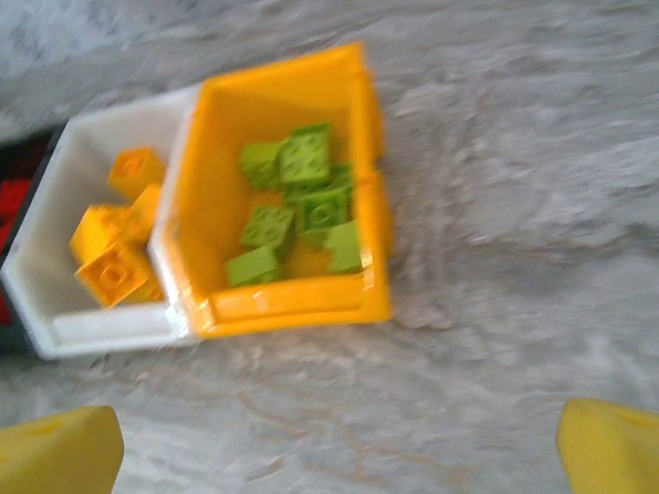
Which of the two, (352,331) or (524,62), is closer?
(352,331)

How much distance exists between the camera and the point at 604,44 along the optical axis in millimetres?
337

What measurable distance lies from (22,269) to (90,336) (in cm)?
6.1

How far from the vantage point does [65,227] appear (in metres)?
0.324

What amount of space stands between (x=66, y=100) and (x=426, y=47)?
430 mm

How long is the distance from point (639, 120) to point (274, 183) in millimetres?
257

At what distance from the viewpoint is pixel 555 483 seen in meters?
0.206

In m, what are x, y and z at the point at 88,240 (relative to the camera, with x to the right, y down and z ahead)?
(-0.169, -0.004, 0.311)

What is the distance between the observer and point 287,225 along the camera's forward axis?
30.7 cm

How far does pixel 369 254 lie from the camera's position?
23.3 centimetres

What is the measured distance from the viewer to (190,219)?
267 millimetres

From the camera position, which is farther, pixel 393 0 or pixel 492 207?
pixel 393 0

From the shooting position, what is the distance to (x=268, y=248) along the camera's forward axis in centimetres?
28.5

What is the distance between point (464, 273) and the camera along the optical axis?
0.902ft

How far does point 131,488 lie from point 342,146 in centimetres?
27.7

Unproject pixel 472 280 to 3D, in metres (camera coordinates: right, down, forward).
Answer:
(0.088, 0.021, 0.271)

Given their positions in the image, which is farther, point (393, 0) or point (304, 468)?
point (393, 0)
